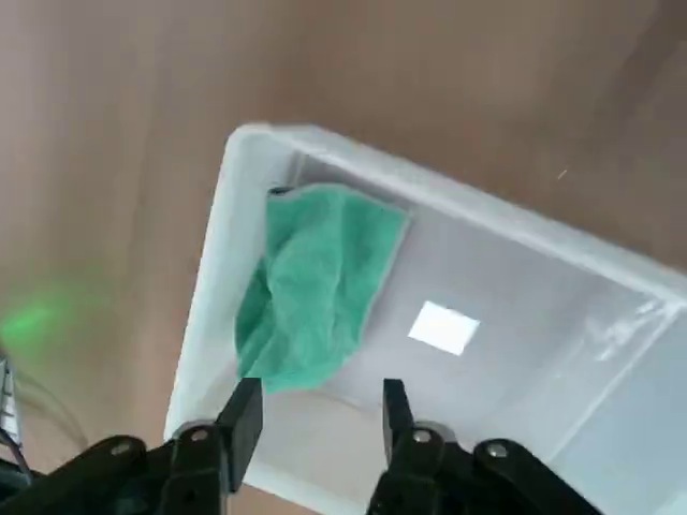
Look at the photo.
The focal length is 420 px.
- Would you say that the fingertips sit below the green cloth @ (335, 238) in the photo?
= yes
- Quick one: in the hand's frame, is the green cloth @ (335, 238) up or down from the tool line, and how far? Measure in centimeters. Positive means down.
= -5.0
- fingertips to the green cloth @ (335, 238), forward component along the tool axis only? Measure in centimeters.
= 14.2
